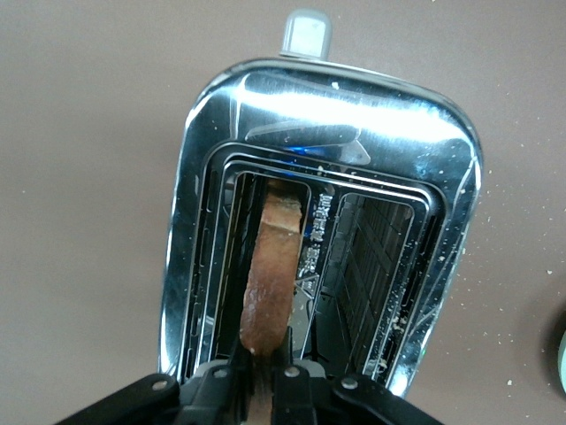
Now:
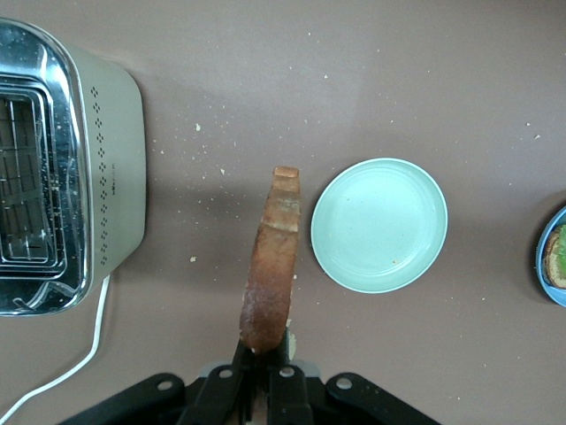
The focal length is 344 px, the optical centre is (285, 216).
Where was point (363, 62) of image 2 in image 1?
out of view
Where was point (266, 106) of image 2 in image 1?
[547, 178]
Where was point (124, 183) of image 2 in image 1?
hidden
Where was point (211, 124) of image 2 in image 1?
hidden
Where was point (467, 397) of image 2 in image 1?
out of view
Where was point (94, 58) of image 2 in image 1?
hidden
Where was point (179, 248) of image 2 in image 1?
hidden
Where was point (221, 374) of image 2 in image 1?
on the gripper
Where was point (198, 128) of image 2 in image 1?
hidden
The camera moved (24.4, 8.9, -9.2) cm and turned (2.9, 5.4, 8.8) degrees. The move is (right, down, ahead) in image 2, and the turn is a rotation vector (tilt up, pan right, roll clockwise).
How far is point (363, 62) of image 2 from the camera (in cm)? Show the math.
In image 1: out of view, so can't triangulate
Depth: about 45.0 cm
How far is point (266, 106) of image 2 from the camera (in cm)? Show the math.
In image 1: (547, 178)
Lens distortion: small
Corrected for the turn = (547, 178) rotated by (-2.9, -5.4, -8.8) degrees = (491, 163)
Shift in x = 491 - 266 = 225 px
Pixels from centre = 491 - 285 = 206 px
Depth = (focal length * move right - pixels from centre * move ahead) / shift = (344 * 24.4 - 206 * (-9.2)) / 225 = (8393.6 - (-1895.2)) / 225 = 10288.8 / 225 = 45.7 cm
